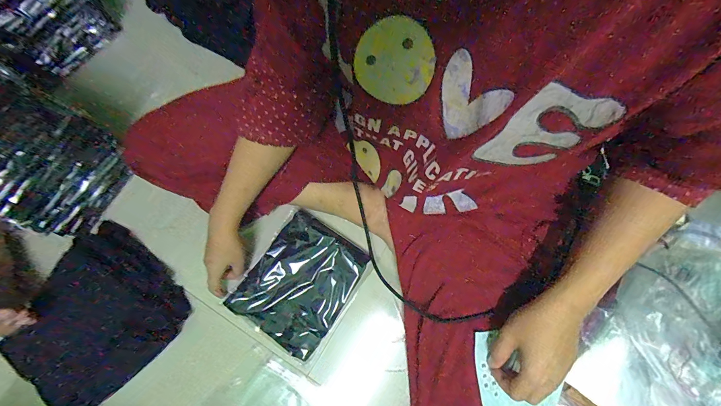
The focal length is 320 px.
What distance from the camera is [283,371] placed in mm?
493

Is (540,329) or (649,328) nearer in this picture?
(540,329)

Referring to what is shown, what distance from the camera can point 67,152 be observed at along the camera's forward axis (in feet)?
1.456

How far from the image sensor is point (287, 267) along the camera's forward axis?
50.6 cm

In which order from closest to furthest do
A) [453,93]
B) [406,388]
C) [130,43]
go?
[453,93], [406,388], [130,43]

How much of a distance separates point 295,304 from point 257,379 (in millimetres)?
126

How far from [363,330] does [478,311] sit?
18.9 cm

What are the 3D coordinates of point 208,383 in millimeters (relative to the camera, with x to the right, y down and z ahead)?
(-235, 278, 493)

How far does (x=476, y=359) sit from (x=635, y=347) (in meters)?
0.236

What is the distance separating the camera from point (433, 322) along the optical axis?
429 mm

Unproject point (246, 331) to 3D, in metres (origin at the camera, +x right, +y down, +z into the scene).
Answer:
(-0.177, 0.200, 0.497)

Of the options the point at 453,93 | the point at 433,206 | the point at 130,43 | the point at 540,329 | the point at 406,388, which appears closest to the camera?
the point at 453,93

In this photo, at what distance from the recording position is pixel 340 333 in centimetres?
50.2

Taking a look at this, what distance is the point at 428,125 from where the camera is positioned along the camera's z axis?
0.284m

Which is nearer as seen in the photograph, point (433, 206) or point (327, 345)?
point (433, 206)

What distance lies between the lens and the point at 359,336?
0.502 meters

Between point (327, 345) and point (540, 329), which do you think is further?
point (327, 345)

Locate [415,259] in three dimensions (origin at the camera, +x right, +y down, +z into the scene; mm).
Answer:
(77, 80, 453)

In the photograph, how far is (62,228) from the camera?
494 mm

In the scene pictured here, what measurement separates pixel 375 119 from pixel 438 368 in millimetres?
333

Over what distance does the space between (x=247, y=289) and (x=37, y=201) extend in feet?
1.006

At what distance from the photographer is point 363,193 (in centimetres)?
49.3

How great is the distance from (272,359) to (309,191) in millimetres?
267
